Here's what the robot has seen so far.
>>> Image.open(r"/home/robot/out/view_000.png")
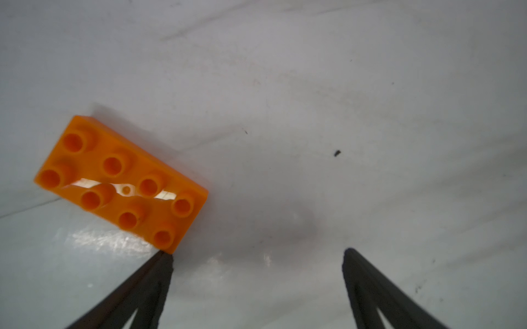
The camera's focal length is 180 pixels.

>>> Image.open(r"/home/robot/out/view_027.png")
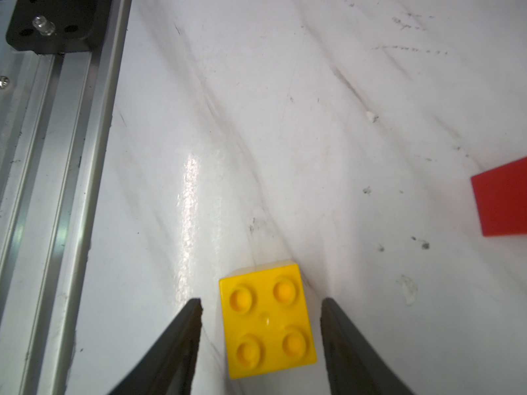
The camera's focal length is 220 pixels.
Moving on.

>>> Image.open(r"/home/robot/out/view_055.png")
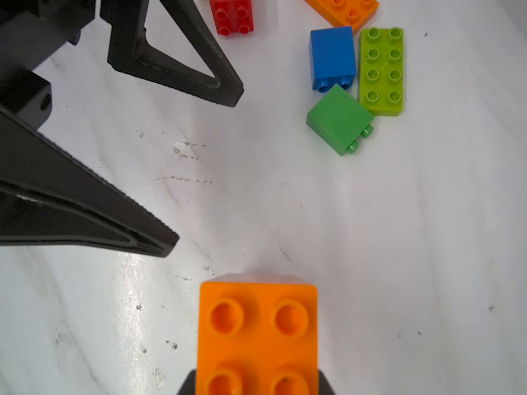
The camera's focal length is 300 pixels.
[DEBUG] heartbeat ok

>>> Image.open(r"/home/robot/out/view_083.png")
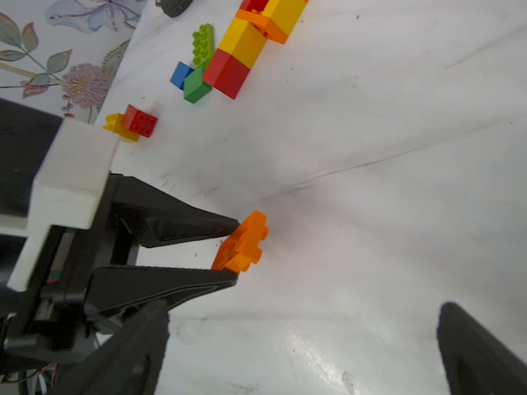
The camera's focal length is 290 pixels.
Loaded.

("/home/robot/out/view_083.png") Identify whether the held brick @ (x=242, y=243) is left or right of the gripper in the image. Left
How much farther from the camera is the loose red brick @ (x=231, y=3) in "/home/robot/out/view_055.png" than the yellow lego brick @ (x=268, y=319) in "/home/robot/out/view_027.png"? 0.134m
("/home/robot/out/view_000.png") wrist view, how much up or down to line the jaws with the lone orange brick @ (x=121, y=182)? Up: 0.044m
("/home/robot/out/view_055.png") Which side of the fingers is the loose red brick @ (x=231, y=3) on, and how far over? Left: 0.019m
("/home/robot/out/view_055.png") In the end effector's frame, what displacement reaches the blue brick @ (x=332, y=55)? Right: 0.058m / up: 0.094m / forward: 0.190m
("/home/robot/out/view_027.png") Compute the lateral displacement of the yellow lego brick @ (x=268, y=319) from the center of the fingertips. Right: 0.003m
